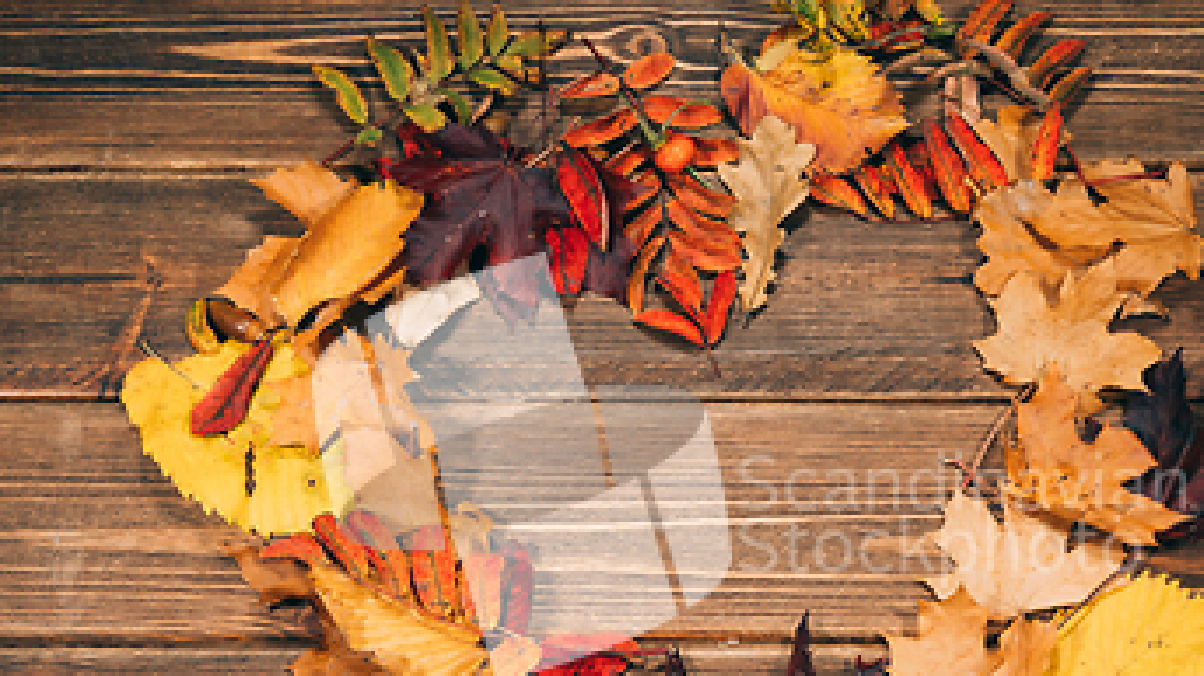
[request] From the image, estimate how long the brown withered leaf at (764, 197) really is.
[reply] 8.7 cm
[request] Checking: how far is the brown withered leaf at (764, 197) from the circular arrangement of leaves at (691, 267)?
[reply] 4.6 cm
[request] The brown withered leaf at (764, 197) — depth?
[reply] 49.3 cm
